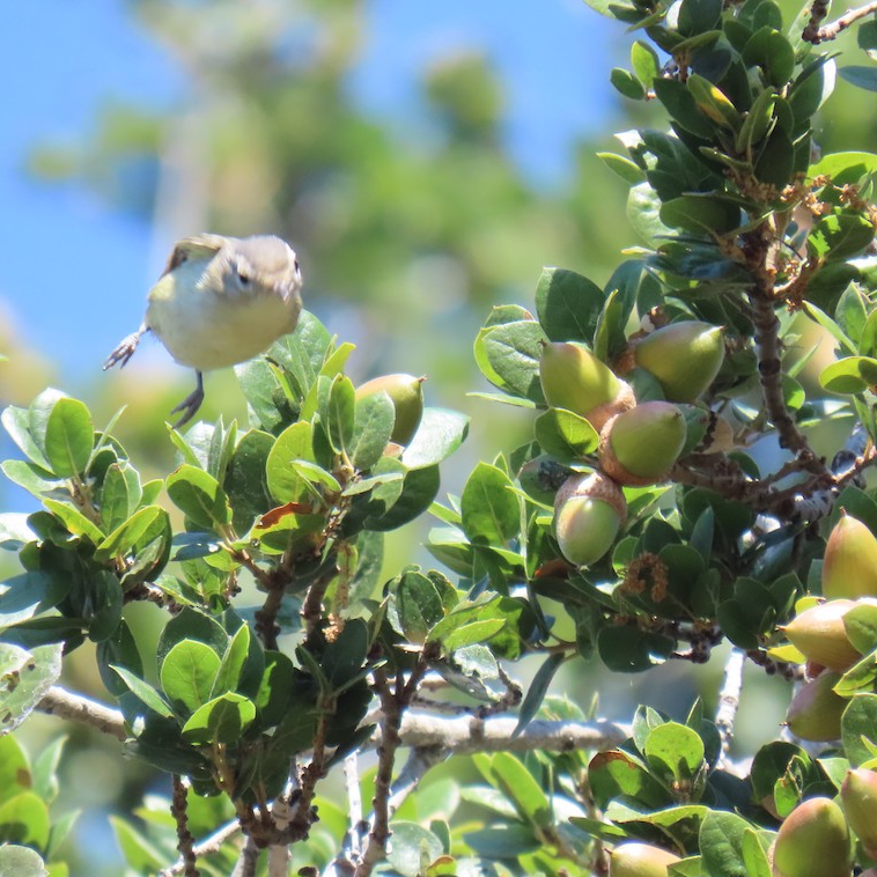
How far away does the acorn cluster near 625,424 sit from the point where this was shot, in mm? No need to be exact. Answer: Around 594 millimeters
Give the depth of the surface at 736,43 relative to the camera. Measure in mm. No need to be exact. Answer: Around 642 millimeters
Estimate depth: the surface at 240,309. Measure in mm. No need to be exact. Answer: Around 926 millimeters
300 millimeters: is the surface at 347,426 farther than that from the camera? (yes/no) Answer: Yes
i need the depth for the surface at 509,481
Measure in mm. No need to be exact. Answer: Around 661 millimeters
Using depth, how far is the acorn cluster near 625,424 from the surface at 736,43, in mm? No need to be exact. Answer: Around 133 millimeters
